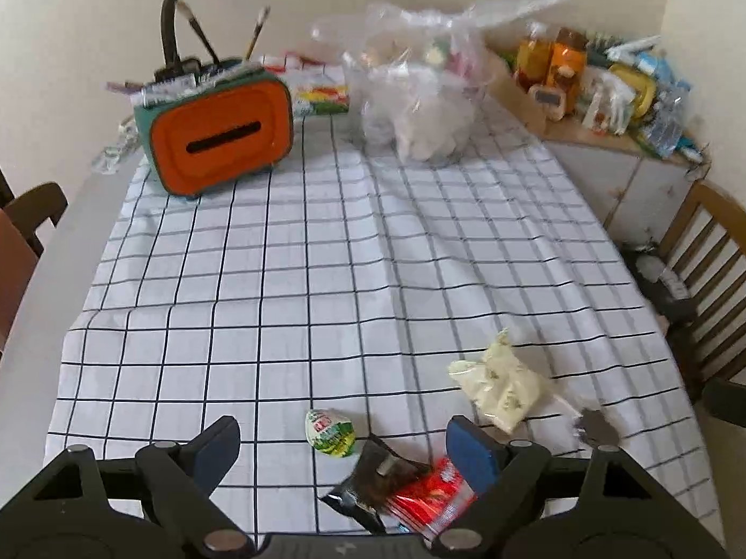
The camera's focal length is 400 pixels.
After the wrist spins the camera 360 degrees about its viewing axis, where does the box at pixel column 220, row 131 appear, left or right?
left
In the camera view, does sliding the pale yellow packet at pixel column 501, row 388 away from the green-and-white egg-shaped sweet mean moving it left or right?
right
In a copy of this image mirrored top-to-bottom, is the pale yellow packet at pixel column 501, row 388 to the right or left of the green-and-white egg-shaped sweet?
right
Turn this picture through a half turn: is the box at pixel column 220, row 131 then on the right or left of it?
right
